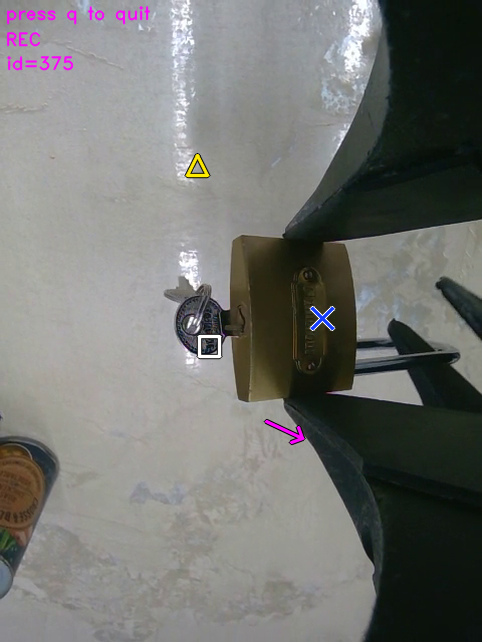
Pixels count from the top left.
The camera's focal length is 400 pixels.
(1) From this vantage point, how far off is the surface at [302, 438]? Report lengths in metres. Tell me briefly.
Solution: About 0.404 m from the camera.
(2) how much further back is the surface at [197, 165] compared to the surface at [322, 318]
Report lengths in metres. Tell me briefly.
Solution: 0.153 m behind.
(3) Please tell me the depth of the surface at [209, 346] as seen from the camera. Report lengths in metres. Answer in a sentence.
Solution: That's 0.137 m.
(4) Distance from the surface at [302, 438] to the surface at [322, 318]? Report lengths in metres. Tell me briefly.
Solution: Somewhere around 0.300 m.
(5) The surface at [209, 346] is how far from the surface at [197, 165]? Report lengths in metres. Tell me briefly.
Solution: approx 0.194 m
